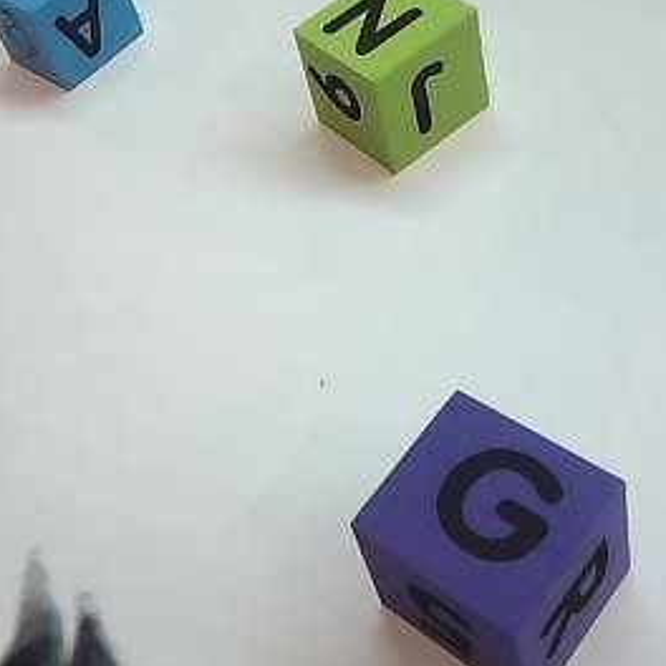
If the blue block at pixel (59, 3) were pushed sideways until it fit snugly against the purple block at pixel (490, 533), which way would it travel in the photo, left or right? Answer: right
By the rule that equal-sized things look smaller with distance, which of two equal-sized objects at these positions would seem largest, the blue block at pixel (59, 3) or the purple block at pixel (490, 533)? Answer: the purple block
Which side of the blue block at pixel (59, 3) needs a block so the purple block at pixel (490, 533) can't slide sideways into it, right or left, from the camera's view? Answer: right
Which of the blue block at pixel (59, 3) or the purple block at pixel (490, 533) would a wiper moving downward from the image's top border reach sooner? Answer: the blue block
